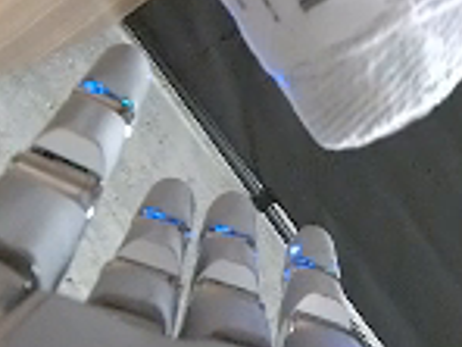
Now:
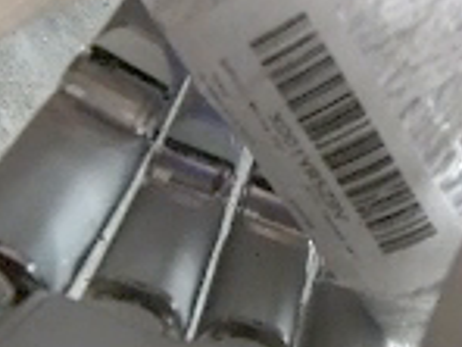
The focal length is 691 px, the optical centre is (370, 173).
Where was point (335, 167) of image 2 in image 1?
out of view
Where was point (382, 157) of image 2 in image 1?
out of view
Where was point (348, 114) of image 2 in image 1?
out of view
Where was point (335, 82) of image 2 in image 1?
out of view
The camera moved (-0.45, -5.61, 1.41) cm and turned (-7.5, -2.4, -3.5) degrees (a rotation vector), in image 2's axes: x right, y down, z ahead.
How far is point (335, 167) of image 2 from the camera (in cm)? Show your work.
In image 1: out of view, so can't triangulate
Depth ≈ 9.9 cm
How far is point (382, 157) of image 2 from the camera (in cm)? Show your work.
In image 1: out of view, so can't triangulate
Depth ≈ 9.8 cm
